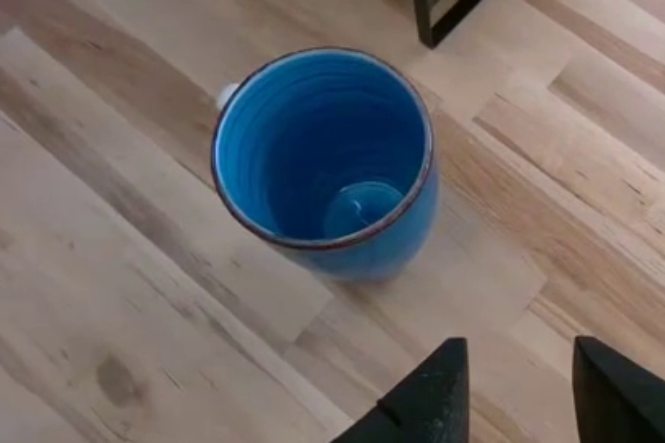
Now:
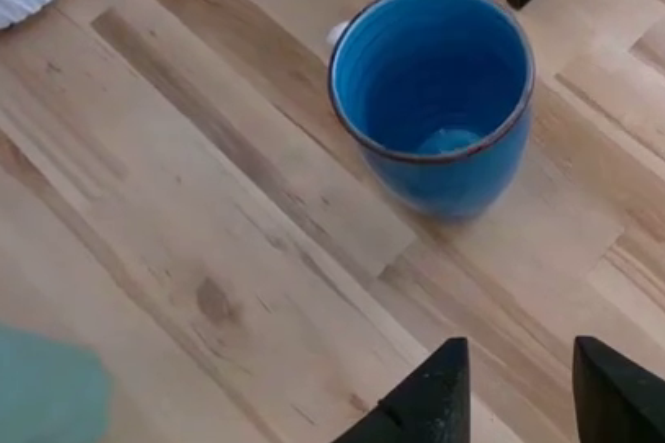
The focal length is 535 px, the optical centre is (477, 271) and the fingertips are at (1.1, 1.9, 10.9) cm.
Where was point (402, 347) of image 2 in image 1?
[322, 415]
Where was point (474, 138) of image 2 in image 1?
[385, 198]
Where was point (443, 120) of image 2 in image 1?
[350, 176]
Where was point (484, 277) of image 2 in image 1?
[405, 336]
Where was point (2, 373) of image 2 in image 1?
out of view
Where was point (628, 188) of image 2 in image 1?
[550, 234]
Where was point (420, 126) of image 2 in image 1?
[328, 183]
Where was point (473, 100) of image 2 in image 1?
[377, 155]
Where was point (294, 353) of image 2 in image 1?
[207, 431]
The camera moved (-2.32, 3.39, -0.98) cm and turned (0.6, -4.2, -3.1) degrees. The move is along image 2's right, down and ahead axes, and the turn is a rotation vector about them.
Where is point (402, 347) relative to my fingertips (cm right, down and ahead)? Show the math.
In image 1: (322, 415)
Lens distortion: small
With the camera's turn undone = (322, 415) rotated by (-0.6, 4.2, 3.1) degrees = (356, 411)
Parallax in y = 411 - 347 = 64 px
Pixels from centre = 411 - 271 = 140 px
Depth = (focal length × move down - pixels from centre × move ahead) / parallax = (535 × 3.39 - 140 × (-0.98)) / 64 = (1813.65 - (-137.2)) / 64 = 1950.85 / 64 = 30.5 cm
Right of the camera = (x - centre x) × depth / focal length = (402 - 477) × 30.5 / 535 = -4.3 cm
Down from the camera = (y - centre y) × depth / focal length = (347 - 271) × 30.5 / 535 = 4.3 cm
From the fingertips = (right, down, depth) - fingertips = (-4.3, 4.3, 30.5) - (1.1, 1.9, 10.9) = (-5.4, 2.4, 19.6) cm
Between the fingers? no
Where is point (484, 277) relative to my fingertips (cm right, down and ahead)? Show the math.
In image 1: (405, 336)
Lens distortion: small
With the camera's turn undone = (405, 336) rotated by (-0.6, 4.2, 3.1) degrees = (441, 338)
Parallax in y = 338 - 277 = 61 px
Pixels from centre = 338 - 271 = 67 px
Depth = (focal length × move down - pixels from centre × move ahead) / parallax = (535 × 3.39 - 67 × (-0.98)) / 61 = (1813.65 - (-65.66)) / 61 = 1879.31 / 61 = 30.8 cm
Right of the camera = (x - centre x) × depth / focal length = (484 - 477) × 30.8 / 535 = 0.4 cm
Down from the camera = (y - centre y) × depth / focal length = (277 - 271) × 30.8 / 535 = 0.3 cm
From the fingertips = (right, down, depth) - fingertips = (0.4, 0.3, 30.8) - (1.1, 1.9, 10.9) = (-0.7, -1.6, 19.9) cm
Between the fingers? no
